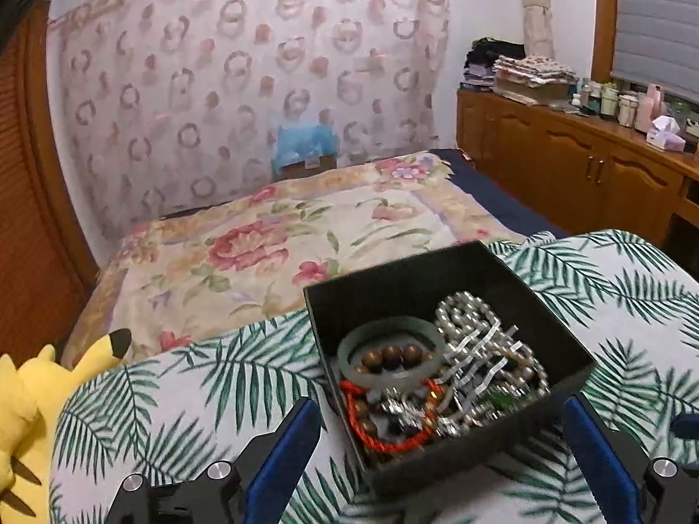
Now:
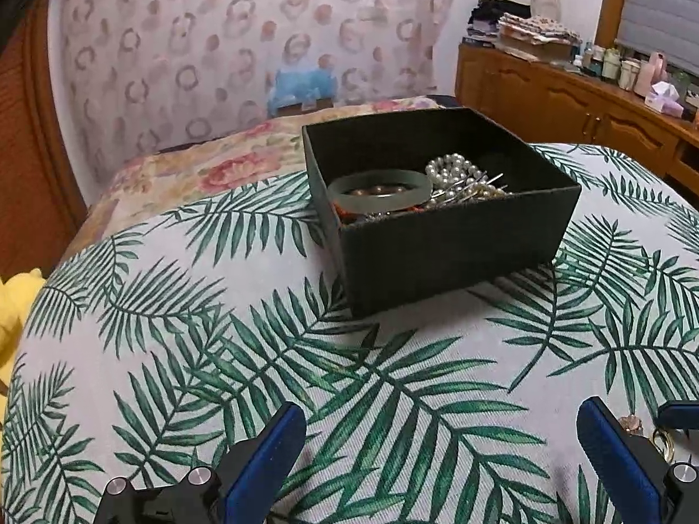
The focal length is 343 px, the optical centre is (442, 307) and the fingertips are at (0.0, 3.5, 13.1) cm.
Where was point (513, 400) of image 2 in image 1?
out of view
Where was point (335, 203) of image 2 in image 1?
[349, 377]
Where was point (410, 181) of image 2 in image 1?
[420, 332]
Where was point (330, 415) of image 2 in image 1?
out of view
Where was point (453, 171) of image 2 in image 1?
[465, 311]
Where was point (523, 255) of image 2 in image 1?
[538, 420]
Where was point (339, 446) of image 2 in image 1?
out of view
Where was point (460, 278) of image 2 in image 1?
[478, 459]
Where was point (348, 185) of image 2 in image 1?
[358, 339]
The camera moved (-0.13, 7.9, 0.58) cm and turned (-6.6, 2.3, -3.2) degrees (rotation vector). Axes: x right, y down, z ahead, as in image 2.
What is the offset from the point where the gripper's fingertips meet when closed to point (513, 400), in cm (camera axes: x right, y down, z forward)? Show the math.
Match in image 1: out of view, so can't triangulate
Depth by eye ≈ 14.6 cm
Right of the camera ≈ 3.2 cm
Down from the camera ≈ 4.1 cm
Offset = (right, down, depth) − fingertips = (3.2, 4.1, 14.6) − (0.0, 3.5, 13.1) = (3.2, 0.6, 1.5) cm
Between the fingers? maybe
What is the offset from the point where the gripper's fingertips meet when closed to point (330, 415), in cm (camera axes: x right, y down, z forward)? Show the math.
Match in image 1: out of view, so can't triangulate
Depth by eye ≈ 13.2 cm
Right of the camera ≈ -4.7 cm
Down from the camera ≈ 4.5 cm
Offset = (right, down, depth) − fingertips = (-4.7, 4.5, 13.2) − (0.0, 3.5, 13.1) = (-4.7, 1.0, 0.1) cm
Between the fingers? maybe
